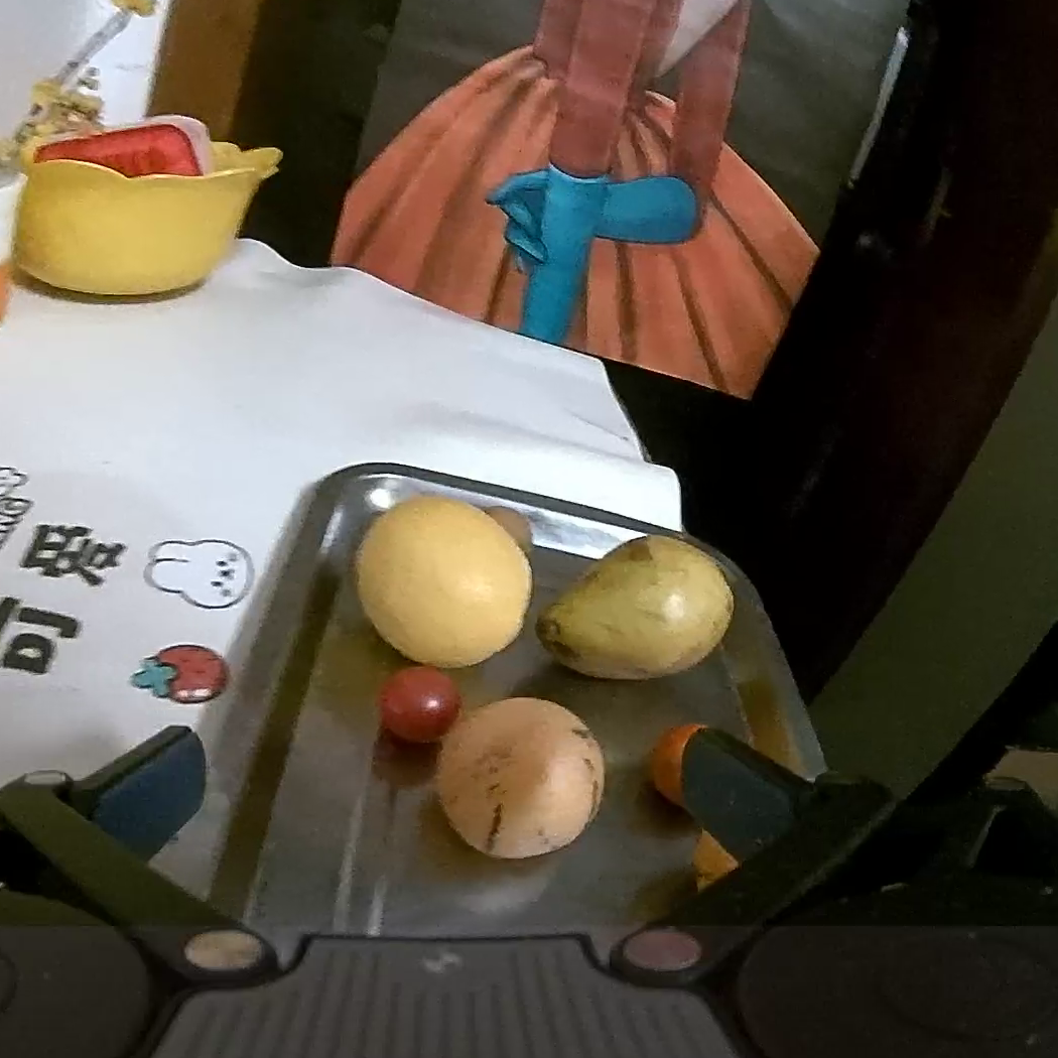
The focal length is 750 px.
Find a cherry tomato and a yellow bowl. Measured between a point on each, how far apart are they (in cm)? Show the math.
Cherry tomato: at (416, 697), depth ~ 22.3 cm
Yellow bowl: at (97, 229), depth ~ 39.0 cm
Offset across the image ~ 31.5 cm
Depth offset = 39.0 - 22.3 = 16.7 cm
Straight-line distance = sqrt(offset across the image**2 + depth offset**2) = sqrt(31.5**2 + 16.7**2) = 35.7 cm
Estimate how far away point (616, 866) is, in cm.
20.9
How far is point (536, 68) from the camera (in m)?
0.70
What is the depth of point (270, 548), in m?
0.29
